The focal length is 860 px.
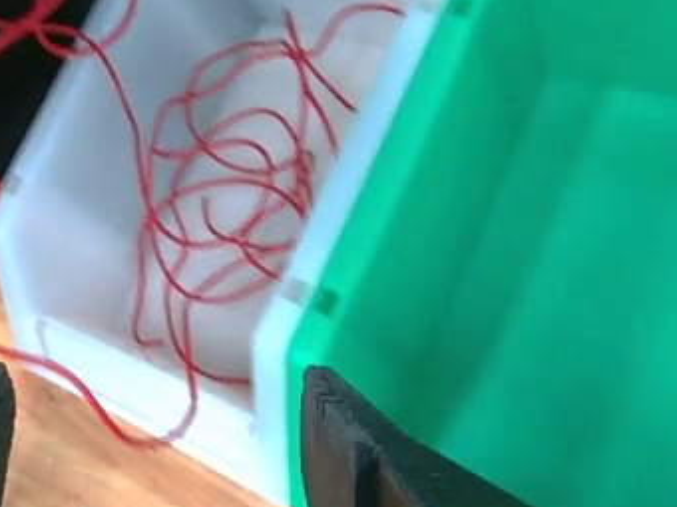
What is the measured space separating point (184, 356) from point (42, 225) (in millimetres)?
74

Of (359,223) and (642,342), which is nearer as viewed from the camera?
(359,223)

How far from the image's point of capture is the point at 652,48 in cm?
27.2

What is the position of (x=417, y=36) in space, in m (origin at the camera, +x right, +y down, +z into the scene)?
(0.020, -0.059, 0.242)

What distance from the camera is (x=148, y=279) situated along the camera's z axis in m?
0.336

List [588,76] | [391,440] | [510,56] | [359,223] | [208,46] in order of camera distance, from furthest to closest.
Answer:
[208,46] → [588,76] → [510,56] → [359,223] → [391,440]

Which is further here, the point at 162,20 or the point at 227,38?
the point at 227,38

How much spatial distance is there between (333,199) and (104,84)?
10.7cm

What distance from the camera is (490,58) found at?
25.7 cm

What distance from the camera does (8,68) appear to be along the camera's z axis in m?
0.335

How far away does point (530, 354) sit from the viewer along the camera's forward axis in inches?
11.08

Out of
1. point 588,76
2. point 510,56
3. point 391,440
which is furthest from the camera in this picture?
point 588,76

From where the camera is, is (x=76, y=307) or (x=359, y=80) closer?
(x=76, y=307)

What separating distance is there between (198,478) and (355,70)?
16.5 centimetres

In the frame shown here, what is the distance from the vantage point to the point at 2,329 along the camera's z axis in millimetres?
356

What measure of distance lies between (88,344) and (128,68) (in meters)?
0.099

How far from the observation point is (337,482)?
114 millimetres

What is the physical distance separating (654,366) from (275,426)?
11.4cm

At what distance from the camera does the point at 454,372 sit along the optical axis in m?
0.286

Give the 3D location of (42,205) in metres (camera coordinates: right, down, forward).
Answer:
(-0.101, -0.016, 0.280)

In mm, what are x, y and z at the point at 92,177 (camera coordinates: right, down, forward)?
(-89, -27, 299)

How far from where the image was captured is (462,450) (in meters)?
0.278

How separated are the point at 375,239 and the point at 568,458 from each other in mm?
97
